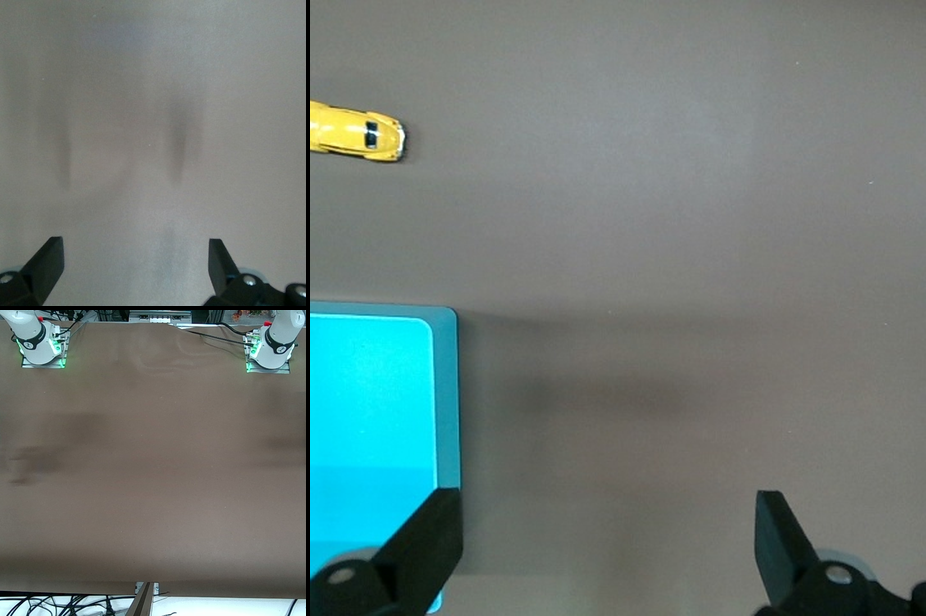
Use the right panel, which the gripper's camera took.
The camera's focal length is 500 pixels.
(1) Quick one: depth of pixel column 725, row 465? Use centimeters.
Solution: 60.6cm.
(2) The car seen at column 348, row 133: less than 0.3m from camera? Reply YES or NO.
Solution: NO
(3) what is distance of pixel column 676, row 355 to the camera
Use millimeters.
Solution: Close to 579mm.
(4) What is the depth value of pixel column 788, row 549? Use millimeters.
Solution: 114mm, roughly.
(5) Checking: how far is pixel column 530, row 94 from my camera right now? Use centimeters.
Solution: Approximately 52.5cm.
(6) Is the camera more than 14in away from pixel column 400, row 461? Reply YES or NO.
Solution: YES
